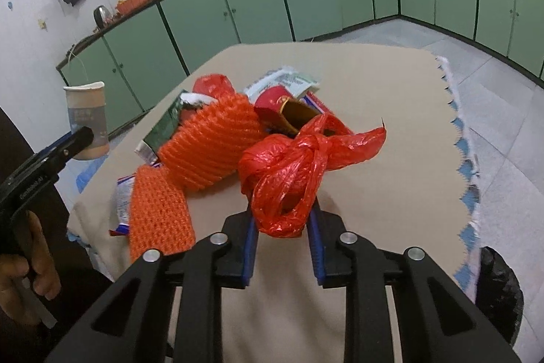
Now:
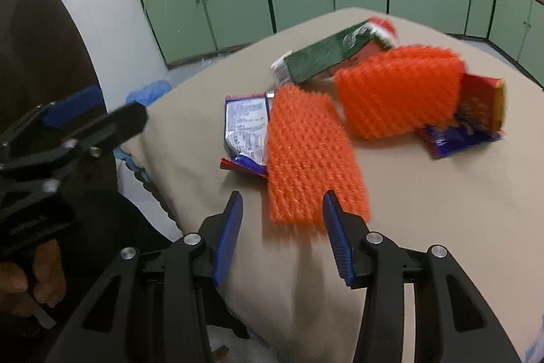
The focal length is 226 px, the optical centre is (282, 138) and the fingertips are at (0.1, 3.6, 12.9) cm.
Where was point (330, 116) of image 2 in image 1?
[170, 182]
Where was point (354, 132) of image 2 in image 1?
[191, 189]
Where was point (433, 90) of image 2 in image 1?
[224, 139]
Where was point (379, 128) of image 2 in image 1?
[200, 181]
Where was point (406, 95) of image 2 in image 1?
[204, 152]
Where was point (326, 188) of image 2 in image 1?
[156, 240]
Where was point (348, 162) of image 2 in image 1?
[176, 216]
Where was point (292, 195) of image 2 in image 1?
[139, 248]
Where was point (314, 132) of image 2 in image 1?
[155, 200]
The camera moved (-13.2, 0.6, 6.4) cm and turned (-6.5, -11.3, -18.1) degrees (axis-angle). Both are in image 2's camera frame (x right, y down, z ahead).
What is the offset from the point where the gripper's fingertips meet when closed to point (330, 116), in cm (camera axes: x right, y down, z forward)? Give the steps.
In image 1: (170, 182)
Lens distortion: too large to triangulate
Depth by eye ≈ 18.8 cm
Right of the camera = (x - centre x) * depth / focal length = (330 - 282) * 18.8 / 226 = 4.0 cm
Down from the camera = (y - centre y) * depth / focal length = (116 - 138) * 18.8 / 226 = -1.8 cm
From the fingertips = (right, down, depth) - fingertips = (4.0, -1.8, 18.8) - (0.1, 3.6, 12.9) = (3.9, -5.4, 5.9) cm
Would closing now pinch that exact spot? no
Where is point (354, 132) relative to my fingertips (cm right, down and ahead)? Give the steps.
In image 1: (191, 189)
Lens distortion: too large to triangulate
Depth by eye ≈ 20.0 cm
Right of the camera ≈ 6.6 cm
Down from the camera ≈ -0.5 cm
From the fingertips = (right, down, depth) - fingertips = (6.6, -0.5, 20.0) - (0.1, 3.6, 12.9) = (6.5, -4.1, 7.1) cm
Would closing now pinch that exact spot? no
